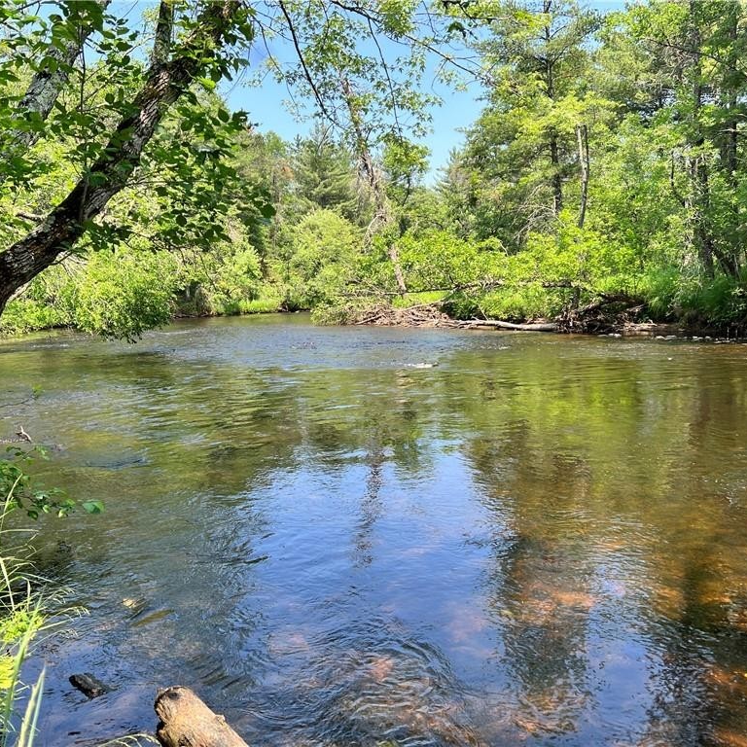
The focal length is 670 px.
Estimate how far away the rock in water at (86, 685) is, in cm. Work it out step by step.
Edges: (72, 674), (102, 695)
Real span ≈ 20.1 cm
Apparent span = √((102 − 72)² + (695 − 674)²) = 37 px
Distance from the camera = focal length × real span / apparent span = 670 × 20.1 / 37 = 364.0 cm
